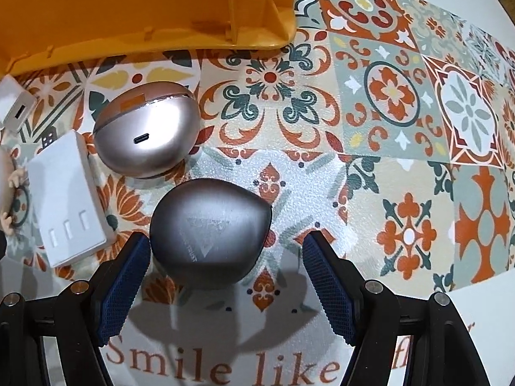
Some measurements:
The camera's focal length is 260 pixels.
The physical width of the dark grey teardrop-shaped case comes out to 53 mm.
